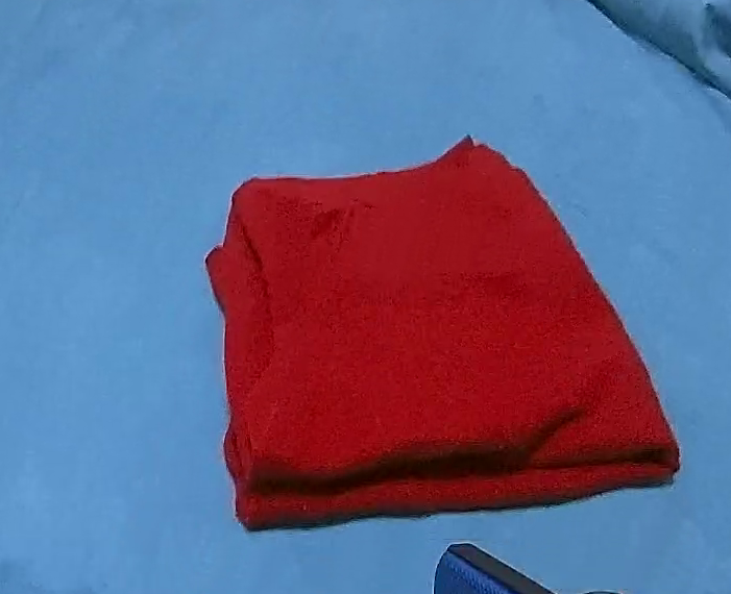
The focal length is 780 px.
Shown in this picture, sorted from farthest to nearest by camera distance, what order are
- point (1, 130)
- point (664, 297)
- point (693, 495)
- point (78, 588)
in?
point (1, 130), point (664, 297), point (693, 495), point (78, 588)

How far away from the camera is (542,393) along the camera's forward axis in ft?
1.283

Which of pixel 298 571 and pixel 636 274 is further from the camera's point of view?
pixel 636 274

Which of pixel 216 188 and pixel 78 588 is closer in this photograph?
pixel 78 588

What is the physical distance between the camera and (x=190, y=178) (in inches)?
22.11

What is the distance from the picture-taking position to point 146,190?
544 mm

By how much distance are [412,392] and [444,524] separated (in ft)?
0.252

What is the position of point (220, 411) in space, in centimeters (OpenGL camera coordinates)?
(-7.3, -5.8, -38.5)

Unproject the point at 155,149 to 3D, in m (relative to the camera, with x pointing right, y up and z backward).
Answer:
(-0.163, 0.120, -0.596)

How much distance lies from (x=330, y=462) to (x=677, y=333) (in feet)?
0.838

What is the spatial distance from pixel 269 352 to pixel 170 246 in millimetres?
124

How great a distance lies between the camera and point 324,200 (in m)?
0.523

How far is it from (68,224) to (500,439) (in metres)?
0.325

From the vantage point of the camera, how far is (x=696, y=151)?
666 mm

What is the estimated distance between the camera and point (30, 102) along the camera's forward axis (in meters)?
0.662

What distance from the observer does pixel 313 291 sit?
456mm

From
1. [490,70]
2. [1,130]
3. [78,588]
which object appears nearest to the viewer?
[78,588]

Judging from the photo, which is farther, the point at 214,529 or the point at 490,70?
the point at 490,70

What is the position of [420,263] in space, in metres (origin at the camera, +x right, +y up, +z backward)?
(0.035, 0.021, -0.488)

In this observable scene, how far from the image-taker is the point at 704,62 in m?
0.756

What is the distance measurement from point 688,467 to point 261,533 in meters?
0.230

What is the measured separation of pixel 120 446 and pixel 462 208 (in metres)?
0.290

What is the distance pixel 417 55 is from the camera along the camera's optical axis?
0.792 m
